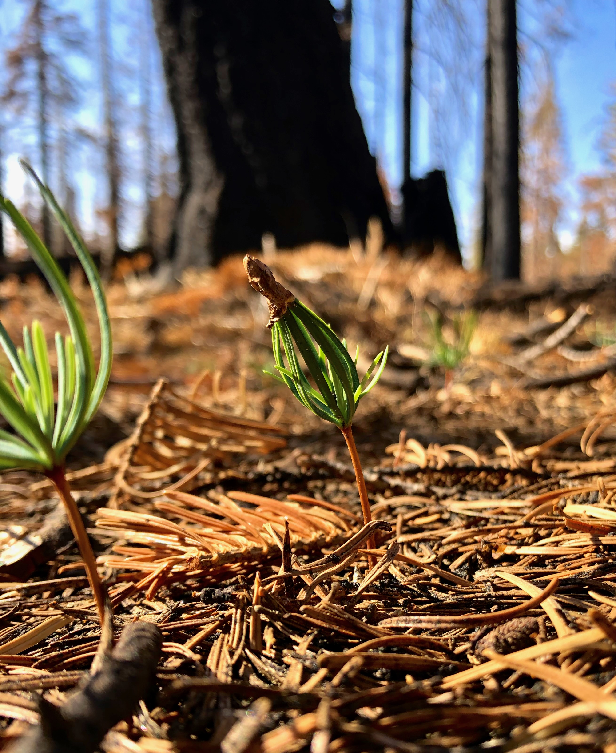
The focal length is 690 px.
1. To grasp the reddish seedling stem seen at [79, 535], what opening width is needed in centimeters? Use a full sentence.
Width-wise, the reddish seedling stem seen at [79, 535] comes in at 0.2 centimeters.
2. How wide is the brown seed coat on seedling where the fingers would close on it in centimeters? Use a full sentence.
The estimated width of the brown seed coat on seedling is 0.5 centimeters.
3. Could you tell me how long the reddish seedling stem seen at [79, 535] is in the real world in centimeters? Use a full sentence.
The object referred to as the reddish seedling stem seen at [79, 535] is roughly 3.0 centimeters long.
